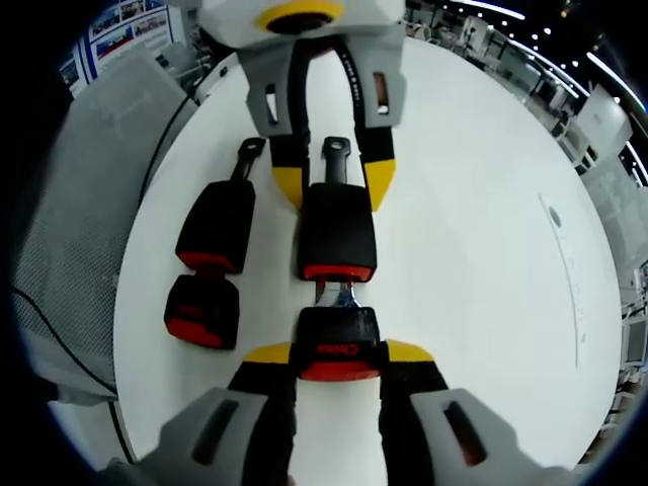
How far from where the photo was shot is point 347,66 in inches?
3.53

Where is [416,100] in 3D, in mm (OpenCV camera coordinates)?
(154, -262, 295)

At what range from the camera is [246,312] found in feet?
0.47

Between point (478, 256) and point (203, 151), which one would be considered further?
point (203, 151)

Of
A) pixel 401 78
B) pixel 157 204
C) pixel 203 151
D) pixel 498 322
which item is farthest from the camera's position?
pixel 203 151

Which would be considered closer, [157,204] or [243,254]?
[243,254]

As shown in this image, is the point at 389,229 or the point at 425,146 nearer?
the point at 389,229

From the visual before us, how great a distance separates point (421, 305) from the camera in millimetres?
152

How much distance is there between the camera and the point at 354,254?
5.30 inches

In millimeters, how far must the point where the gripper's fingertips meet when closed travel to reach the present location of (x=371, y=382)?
41

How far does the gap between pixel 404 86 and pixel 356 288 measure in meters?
0.14

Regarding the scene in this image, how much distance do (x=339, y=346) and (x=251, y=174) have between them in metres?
0.17

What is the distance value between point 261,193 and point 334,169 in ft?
0.23

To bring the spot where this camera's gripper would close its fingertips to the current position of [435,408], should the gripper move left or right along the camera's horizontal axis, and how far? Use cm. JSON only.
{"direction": "right", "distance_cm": 3.2}

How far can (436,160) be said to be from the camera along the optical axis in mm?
223

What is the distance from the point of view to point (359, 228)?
143 millimetres

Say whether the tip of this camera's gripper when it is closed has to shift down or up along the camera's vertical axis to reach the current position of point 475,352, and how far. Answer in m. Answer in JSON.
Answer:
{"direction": "down", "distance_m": 0.028}

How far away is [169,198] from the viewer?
181mm

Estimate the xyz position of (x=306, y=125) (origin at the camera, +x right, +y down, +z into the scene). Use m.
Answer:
(-0.016, -0.081, 0.125)

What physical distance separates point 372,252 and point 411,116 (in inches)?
10.04

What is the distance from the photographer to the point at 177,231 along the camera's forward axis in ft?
0.55

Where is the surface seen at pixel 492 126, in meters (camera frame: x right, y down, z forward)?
(0.349, -0.261, 0.306)

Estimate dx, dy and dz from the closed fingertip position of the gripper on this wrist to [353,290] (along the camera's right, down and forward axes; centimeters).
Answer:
(1.3, -3.1, 2.9)

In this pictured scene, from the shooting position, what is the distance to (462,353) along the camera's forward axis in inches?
5.31

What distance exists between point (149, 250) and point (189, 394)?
139 millimetres

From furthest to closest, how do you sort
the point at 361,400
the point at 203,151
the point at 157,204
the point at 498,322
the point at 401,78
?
the point at 203,151 → the point at 157,204 → the point at 498,322 → the point at 361,400 → the point at 401,78

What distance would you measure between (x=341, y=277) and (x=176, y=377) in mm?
157
